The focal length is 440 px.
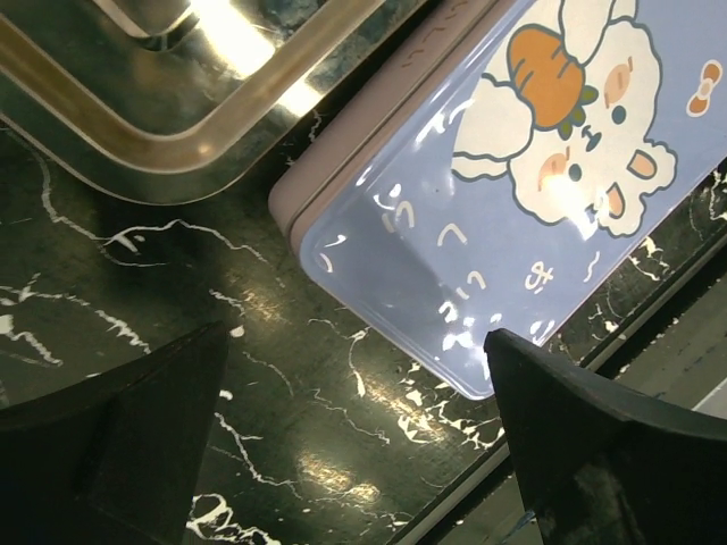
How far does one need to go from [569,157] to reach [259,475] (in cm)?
20.9

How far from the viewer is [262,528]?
251 millimetres

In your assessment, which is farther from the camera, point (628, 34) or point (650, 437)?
point (628, 34)

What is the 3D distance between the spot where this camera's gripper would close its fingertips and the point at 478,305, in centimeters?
4.8

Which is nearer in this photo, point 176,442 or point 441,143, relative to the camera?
point 176,442

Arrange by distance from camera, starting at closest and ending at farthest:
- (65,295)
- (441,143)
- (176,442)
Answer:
(176,442)
(441,143)
(65,295)

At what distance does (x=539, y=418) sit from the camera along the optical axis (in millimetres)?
108

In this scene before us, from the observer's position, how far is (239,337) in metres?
0.193

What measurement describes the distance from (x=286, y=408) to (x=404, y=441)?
0.084 meters

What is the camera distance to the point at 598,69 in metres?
0.141

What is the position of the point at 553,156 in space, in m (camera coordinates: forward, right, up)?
(0.149, 0.064, 0.041)

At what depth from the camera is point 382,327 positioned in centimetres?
15.1

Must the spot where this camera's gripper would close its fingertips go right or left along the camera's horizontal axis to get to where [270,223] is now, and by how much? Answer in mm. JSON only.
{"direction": "left", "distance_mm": 35}

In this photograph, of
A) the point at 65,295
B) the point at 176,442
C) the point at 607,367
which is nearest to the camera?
the point at 176,442

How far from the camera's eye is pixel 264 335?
0.645 ft

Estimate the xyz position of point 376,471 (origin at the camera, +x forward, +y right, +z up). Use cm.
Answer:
(26.6, 0.7, -11.8)

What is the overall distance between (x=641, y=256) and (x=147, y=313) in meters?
0.276

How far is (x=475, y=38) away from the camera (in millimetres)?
124

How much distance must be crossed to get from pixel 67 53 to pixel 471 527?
0.367 meters

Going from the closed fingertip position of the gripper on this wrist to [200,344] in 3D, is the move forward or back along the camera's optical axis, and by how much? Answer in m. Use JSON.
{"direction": "back", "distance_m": 0.027}

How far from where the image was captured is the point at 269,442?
0.225m

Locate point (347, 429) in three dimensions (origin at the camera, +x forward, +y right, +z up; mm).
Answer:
(242, -10, -84)

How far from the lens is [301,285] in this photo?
193 mm

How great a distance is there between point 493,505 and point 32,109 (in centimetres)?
35.7

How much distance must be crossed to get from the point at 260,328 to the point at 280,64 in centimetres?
10.7

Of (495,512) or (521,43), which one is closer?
(521,43)

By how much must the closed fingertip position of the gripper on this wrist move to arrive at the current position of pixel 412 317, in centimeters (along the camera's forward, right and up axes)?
(0.5, 1.9, 0.5)
